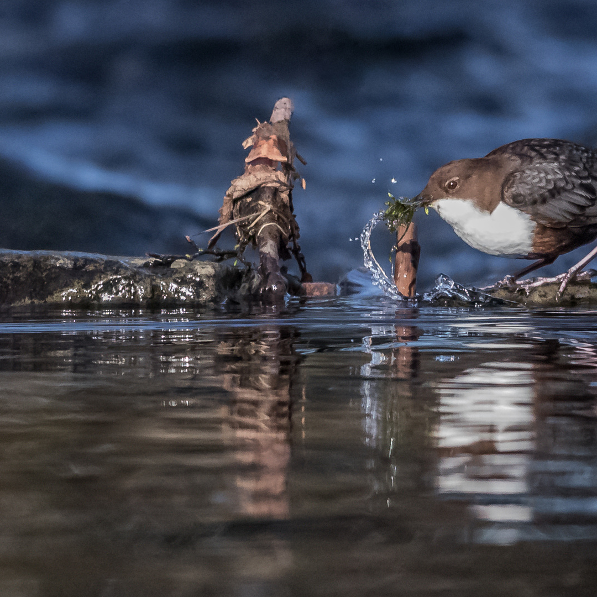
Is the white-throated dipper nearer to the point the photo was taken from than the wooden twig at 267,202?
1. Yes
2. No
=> 1
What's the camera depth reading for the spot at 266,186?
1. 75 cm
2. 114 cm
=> 1
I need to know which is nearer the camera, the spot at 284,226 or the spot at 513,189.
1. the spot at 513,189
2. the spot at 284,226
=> 1
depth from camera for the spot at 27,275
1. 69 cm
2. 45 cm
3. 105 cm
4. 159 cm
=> 1
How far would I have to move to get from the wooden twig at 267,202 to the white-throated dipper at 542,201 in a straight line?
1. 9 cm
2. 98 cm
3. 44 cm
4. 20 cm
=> 4
